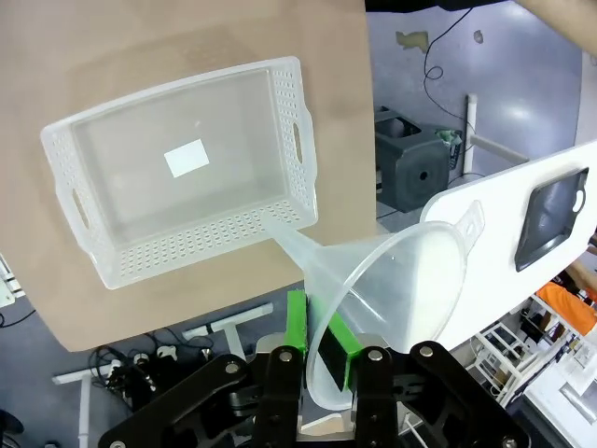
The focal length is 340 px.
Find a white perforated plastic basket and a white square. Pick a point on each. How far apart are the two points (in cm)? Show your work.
White perforated plastic basket: pixel (169, 172), depth ≈ 40.9 cm
White square: pixel (189, 156), depth ≈ 41.1 cm
Difference in the image plane ≈ 3.4 cm
Depth difference = 41.1 − 40.9 = 0.2 cm
Total distance = √(difference in the image plane² + depth difference²) = √(3.4² + 0.2²) = 3.4 cm
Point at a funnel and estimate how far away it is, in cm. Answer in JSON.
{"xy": [393, 285], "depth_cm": 18.7}
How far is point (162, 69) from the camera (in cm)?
34.7
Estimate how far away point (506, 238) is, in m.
0.802
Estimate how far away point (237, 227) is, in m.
0.445
